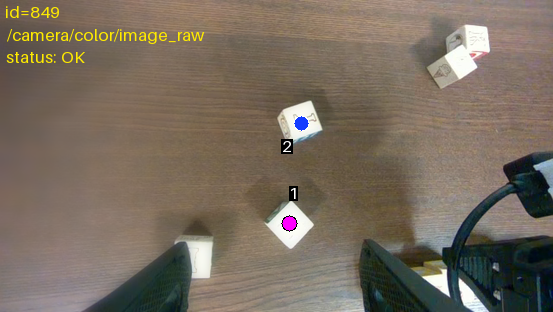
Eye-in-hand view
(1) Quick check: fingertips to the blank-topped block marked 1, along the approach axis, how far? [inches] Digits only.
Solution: 4.9
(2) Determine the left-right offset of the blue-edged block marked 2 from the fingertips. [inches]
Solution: 0.9 to the right
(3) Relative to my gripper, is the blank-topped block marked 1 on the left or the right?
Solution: right
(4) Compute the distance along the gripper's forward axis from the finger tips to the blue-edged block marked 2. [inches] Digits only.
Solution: 7.0
